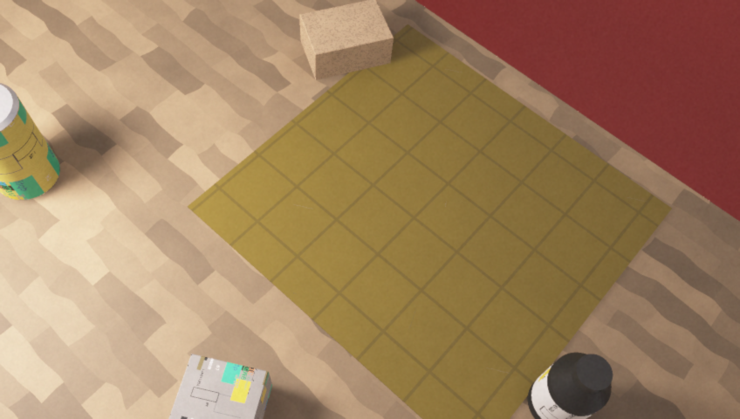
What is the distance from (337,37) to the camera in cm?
79.3

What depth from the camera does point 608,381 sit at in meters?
0.553

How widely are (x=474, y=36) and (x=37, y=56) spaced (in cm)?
118.0

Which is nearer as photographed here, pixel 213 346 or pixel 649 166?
pixel 213 346

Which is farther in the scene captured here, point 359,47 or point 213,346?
point 359,47

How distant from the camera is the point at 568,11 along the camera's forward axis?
5.952 feet

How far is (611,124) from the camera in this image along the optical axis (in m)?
1.644

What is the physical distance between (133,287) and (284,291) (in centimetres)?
15.0

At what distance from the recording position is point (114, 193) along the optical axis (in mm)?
733

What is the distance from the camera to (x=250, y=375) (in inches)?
23.57

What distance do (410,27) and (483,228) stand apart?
29.3 centimetres

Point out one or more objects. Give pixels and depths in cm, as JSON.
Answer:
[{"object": "box", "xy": [346, 38], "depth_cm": 79.3}, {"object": "bottle", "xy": [572, 388], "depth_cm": 56.7}]

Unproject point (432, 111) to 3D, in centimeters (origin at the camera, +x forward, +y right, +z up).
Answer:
(80.8, 7.4, 11.6)

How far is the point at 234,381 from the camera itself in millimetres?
595

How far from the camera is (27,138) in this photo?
659mm

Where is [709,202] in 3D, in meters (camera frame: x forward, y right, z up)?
(0.771, 0.383, 0.007)

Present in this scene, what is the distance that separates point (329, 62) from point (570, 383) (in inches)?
17.59

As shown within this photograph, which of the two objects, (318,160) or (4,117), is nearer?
(4,117)
